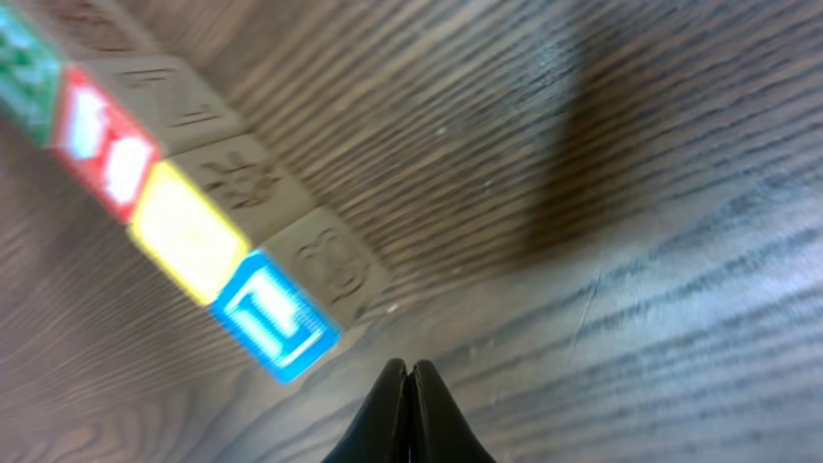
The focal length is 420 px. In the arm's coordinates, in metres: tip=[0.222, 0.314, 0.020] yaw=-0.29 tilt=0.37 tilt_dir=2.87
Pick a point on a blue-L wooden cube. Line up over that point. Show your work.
Blue-L wooden cube: at (273, 317)
Spot straight below the gripper: (446, 307)
Gap right in the picture ≈ -0.035 m
Gap up in the picture ≈ 0.008 m (measured parallel to the ground, though from here the point appears below the landing spot)
Picture right, in the arm's axes = (cos(yaw), sin(yaw)) = (cos(-0.29), sin(-0.29)) = (0.958, -0.286)
Picture up, in the arm's axes = (-sin(yaw), cos(yaw)) = (0.286, 0.958)
Move = gap right * picture right + gap up * picture up = -0.035 * (0.958, -0.286) + 0.008 * (0.286, 0.958) = (-0.031, 0.018) m
Goal = tip + move = (0.222, 0.314) + (-0.031, 0.018) = (0.191, 0.332) m
Length of the move = sqrt((-0.031)^2 + 0.018^2) = 0.036 m
Lined up to begin with (within 0.02 m)? 0.036 >= 0.02, so no
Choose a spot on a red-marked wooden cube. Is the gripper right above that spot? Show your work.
Red-marked wooden cube: at (107, 139)
Spot straight below the gripper: (446, 307)
Gap right in the picture ≈ -0.078 m
Gap up in the picture ≈ 0.049 m
Picture right, in the arm's axes = (cos(yaw), sin(yaw)) = (cos(-0.29), sin(-0.29)) = (0.958, -0.286)
Picture up, in the arm's axes = (-sin(yaw), cos(yaw)) = (0.286, 0.958)
Move = gap right * picture right + gap up * picture up = -0.078 * (0.958, -0.286) + 0.049 * (0.286, 0.958) = (-0.061, 0.069) m
Goal = tip + move = (0.222, 0.314) + (-0.061, 0.069) = (0.161, 0.383) m
Length of the move = sqrt((-0.061)^2 + 0.069^2) = 0.092 m
Lined up (within 0.02 m)? 0.092 >= 0.02, so no
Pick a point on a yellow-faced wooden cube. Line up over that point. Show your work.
Yellow-faced wooden cube: at (187, 232)
Spot straight below the gripper: (446, 307)
Gap right in the picture ≈ -0.058 m
Gap up in the picture ≈ 0.027 m
Picture right, in the arm's axes = (cos(yaw), sin(yaw)) = (cos(-0.29), sin(-0.29)) = (0.958, -0.286)
Picture up, in the arm's axes = (-sin(yaw), cos(yaw)) = (0.286, 0.958)
Move = gap right * picture right + gap up * picture up = -0.058 * (0.958, -0.286) + 0.027 * (0.286, 0.958) = (-0.048, 0.042) m
Goal = tip + move = (0.222, 0.314) + (-0.048, 0.042) = (0.174, 0.356) m
Length of the move = sqrt((-0.048)^2 + 0.042^2) = 0.064 m
Lined up to begin with (within 0.02 m)? 0.064 >= 0.02, so no
